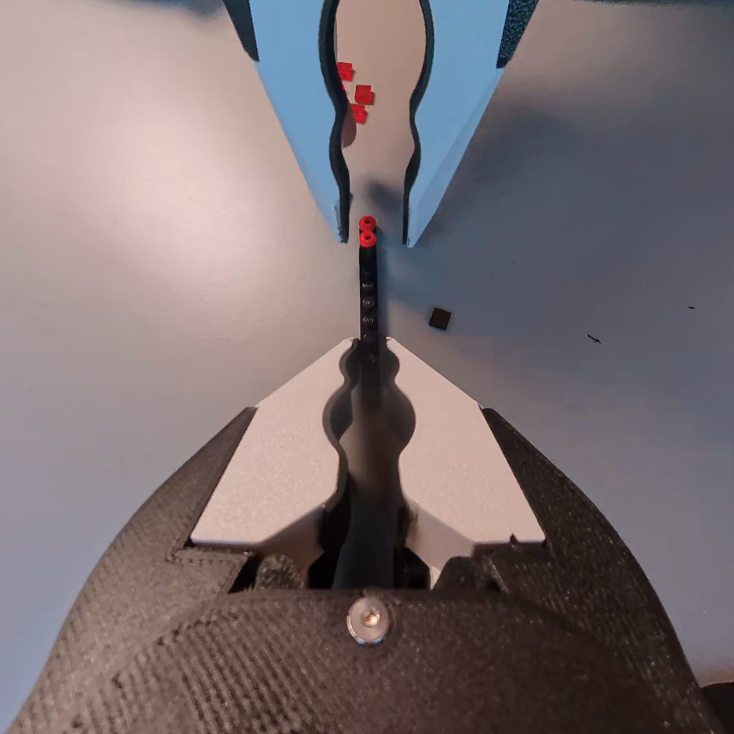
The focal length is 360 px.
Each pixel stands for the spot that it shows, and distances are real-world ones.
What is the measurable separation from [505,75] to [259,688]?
26.0 centimetres

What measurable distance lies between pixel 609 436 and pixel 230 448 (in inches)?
5.61

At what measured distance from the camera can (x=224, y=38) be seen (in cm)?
20.9

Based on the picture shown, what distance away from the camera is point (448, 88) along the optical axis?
10.7cm

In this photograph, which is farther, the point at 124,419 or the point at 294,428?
the point at 124,419

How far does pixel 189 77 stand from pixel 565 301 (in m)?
0.230

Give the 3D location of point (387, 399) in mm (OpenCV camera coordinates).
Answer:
(9, 14, 149)

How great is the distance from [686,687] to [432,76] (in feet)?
0.463

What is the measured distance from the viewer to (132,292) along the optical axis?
16.8 cm

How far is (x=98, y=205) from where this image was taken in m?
0.182

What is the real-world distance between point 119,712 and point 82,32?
0.319 meters

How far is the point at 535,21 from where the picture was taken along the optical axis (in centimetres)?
20.2

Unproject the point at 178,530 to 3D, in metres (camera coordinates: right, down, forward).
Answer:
(-0.034, 0.030, 0.065)

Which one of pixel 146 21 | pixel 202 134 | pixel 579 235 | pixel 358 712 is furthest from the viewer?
pixel 146 21

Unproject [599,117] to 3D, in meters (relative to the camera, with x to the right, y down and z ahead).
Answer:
(0.118, -0.126, 0.183)

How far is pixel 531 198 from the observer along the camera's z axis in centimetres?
17.3

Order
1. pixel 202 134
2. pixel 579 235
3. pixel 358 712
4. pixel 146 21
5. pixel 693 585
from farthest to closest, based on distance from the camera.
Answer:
pixel 146 21 > pixel 202 134 > pixel 579 235 > pixel 693 585 > pixel 358 712

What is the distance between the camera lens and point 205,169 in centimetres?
18.5

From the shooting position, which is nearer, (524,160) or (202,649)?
(202,649)

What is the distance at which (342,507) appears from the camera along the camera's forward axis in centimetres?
7.3

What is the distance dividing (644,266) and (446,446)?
146mm

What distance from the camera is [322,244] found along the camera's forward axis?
0.562 ft

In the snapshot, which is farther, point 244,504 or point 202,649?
point 244,504
